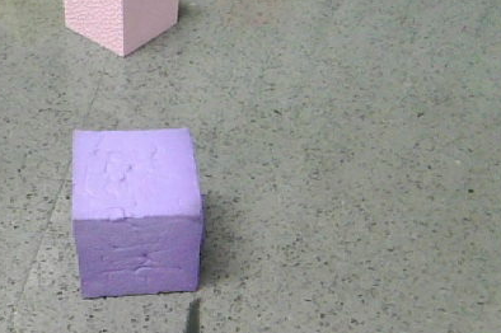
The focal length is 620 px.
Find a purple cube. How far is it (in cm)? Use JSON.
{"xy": [136, 188], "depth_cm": 28.4}
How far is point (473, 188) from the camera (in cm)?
37.1
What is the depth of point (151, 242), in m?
0.286
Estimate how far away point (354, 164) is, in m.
0.383
